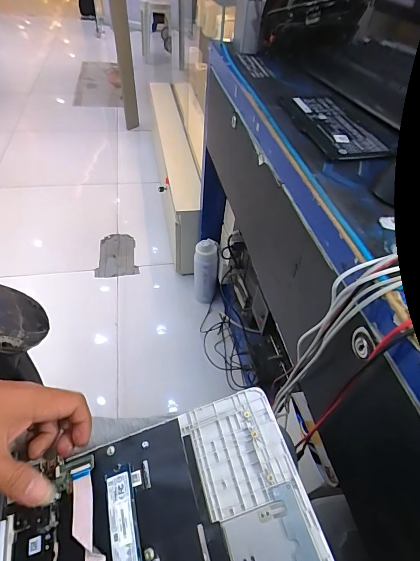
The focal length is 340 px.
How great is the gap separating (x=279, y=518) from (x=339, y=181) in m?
0.325

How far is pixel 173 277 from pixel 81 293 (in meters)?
0.371

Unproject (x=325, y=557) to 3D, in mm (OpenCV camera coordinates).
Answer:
(75, 179, 218)

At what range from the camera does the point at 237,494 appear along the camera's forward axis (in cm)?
25.2

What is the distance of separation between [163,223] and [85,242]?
49.9 centimetres

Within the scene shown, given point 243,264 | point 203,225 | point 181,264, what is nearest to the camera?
point 243,264

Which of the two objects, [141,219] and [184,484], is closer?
[184,484]

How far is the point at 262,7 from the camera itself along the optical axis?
0.644m

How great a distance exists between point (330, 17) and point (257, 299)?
1.993 ft

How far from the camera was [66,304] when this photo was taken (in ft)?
4.445

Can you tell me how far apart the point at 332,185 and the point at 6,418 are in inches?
14.81

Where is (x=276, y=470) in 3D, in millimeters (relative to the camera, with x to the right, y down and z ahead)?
(51, 144, 255)

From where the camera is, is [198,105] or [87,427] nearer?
[87,427]

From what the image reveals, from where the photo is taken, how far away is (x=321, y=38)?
653 mm

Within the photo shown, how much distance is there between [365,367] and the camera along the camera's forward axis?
11.38 inches

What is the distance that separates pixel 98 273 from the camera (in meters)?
1.337

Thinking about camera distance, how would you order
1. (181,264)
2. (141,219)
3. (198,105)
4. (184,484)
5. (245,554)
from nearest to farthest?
(245,554)
(184,484)
(181,264)
(198,105)
(141,219)

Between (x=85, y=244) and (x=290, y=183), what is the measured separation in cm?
190.2

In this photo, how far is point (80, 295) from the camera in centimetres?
135.4

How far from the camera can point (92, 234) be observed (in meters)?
2.079

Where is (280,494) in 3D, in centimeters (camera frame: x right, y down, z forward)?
(5.1, 15.5, 24.4)

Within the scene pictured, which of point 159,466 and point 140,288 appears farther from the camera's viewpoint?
point 140,288

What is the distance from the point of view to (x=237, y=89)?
597 millimetres
